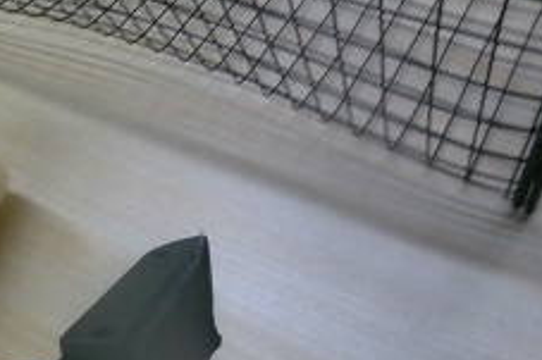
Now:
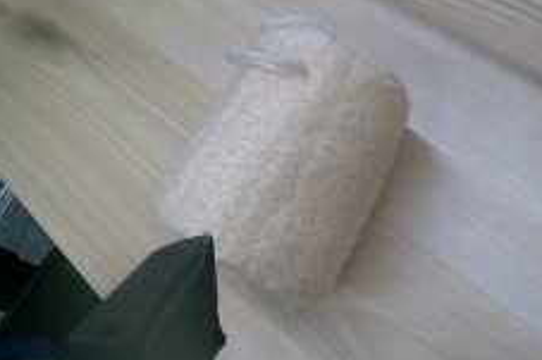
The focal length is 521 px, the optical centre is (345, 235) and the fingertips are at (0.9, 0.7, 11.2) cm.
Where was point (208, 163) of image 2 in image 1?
out of view
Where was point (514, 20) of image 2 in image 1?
[128, 84]
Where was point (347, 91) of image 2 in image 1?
out of view
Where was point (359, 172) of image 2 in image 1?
out of view
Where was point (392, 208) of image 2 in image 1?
out of view
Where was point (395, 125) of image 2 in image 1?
out of view
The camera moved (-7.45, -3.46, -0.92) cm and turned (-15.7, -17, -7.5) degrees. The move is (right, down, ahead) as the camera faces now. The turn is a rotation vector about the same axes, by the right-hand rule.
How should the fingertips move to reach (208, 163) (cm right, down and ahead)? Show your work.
Same point in image 1: out of view, so can't triangulate
Estimated depth ≈ 15.4 cm
Right of the camera = (x - centre x) · depth / focal length = (208 - 345) · 15.4 / 521 = -4.0 cm
Down from the camera = (y - centre y) · depth / focal length = (163 - 235) · 15.4 / 521 = -2.1 cm
From the fingertips = (right, down, depth) - fingertips = (-4.0, -2.1, 15.4) - (0.9, 0.7, 11.2) = (-4.9, -2.8, 4.2) cm
Between the fingers? no
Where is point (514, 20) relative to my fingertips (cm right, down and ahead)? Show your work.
Same point in image 1: (128, 84)
Lens distortion: small
Without the rotation = (128, 84) rotated by (15.7, 17, 7.5) degrees = (310, -90)
Disparity in x = 310 - 514 = -204 px
Pixels from centre = 310 - 345 = -35 px
Depth = (focal length · move right - pixels from centre · move ahead) / disparity = (521 · (-7.45) - (-35) · (-0.92)) / (-204) = (-3881.45 - 32.2) / (-204) = -3913.65 / (-204) = 19.2 cm
Right of the camera = (x - centre x) · depth / focal length = (514 - 345) · 19.2 / 521 = 6.2 cm
Down from the camera = (y - centre y) · depth / focal length = (20 - 235) · 19.2 / 521 = -7.9 cm
From the fingertips = (right, down, depth) - fingertips = (6.2, -7.9, 19.2) - (0.9, 0.7, 11.2) = (5.3, -8.6, 8.0) cm
Between the fingers? no
